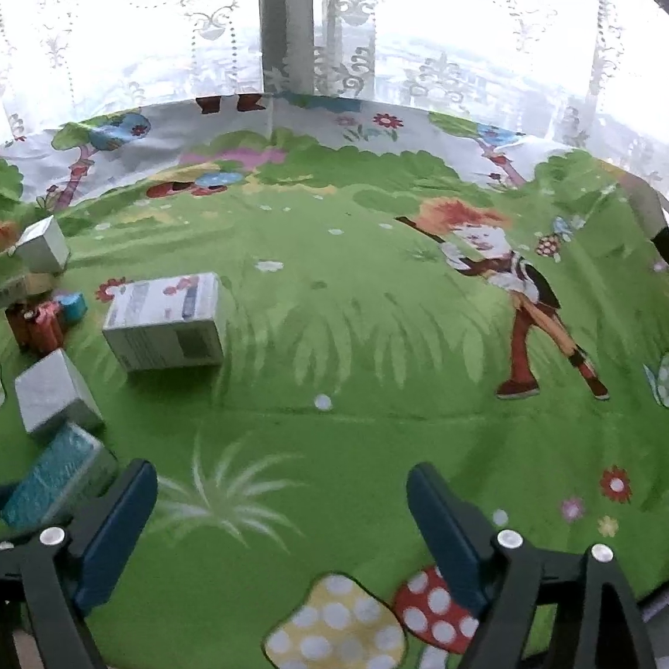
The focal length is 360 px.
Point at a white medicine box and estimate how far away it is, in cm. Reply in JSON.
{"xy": [158, 323], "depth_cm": 18.6}
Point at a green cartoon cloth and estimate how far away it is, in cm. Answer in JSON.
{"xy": [457, 294], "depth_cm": 24.9}
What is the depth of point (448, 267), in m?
0.270
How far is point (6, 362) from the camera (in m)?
0.224
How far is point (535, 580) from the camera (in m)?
0.051
